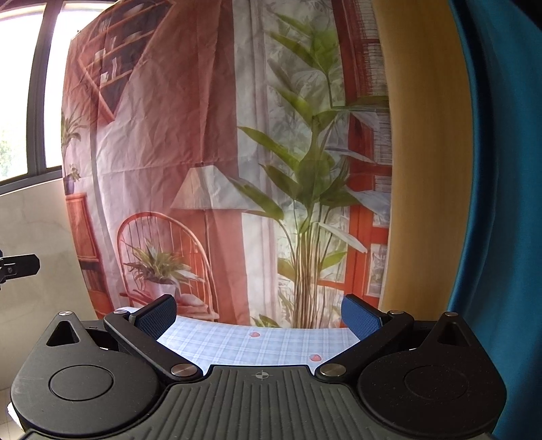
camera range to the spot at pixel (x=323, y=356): 54 centimeters
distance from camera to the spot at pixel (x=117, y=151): 75 centimeters
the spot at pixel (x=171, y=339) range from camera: 63 centimeters
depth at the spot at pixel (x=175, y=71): 62 centimeters
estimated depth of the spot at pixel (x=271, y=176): 63 centimeters
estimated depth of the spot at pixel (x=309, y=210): 63 centimeters
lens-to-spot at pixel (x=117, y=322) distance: 8 centimeters
